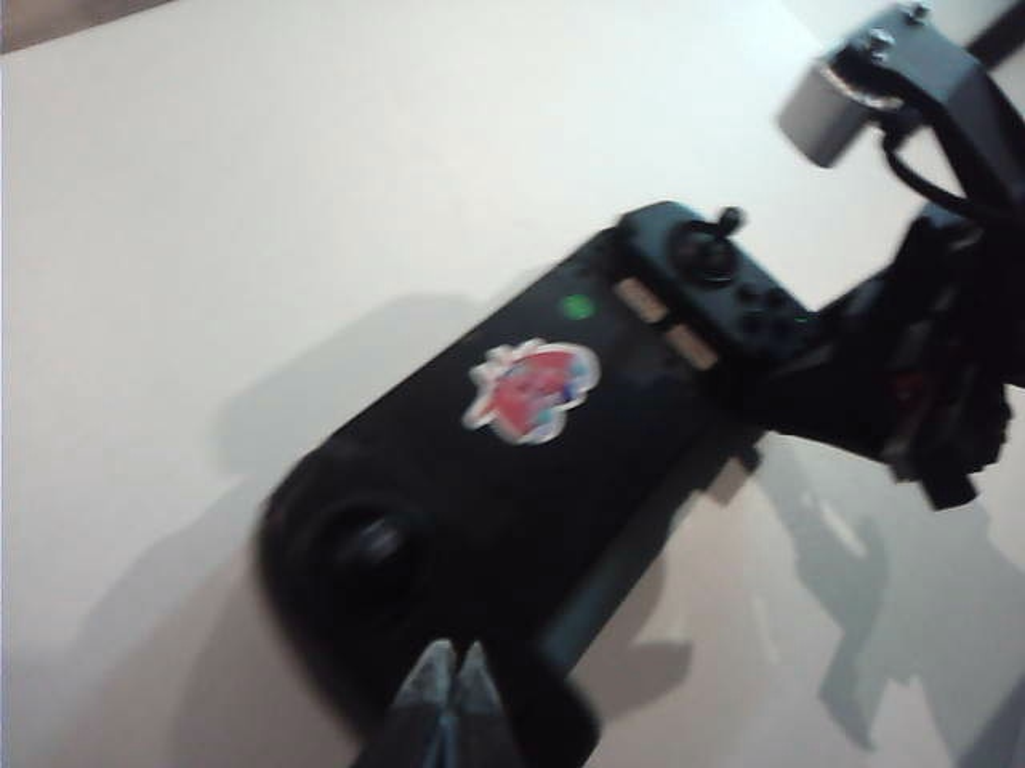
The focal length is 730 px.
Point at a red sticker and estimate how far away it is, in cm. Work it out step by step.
Pixel: (535, 388)
Endpoints: (474, 384), (585, 401)
Apparent size = sqrt((585 - 474)^2 + (401 - 384)^2) = 112 px
True size: about 3.8 cm
Depth = focal length * true size / apparent size = 730 * 3.8 / 112 = 24.8 cm
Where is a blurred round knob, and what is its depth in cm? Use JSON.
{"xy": [373, 546], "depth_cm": 18.3}
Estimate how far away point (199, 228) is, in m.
0.244
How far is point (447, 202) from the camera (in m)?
0.292
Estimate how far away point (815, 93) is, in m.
0.197
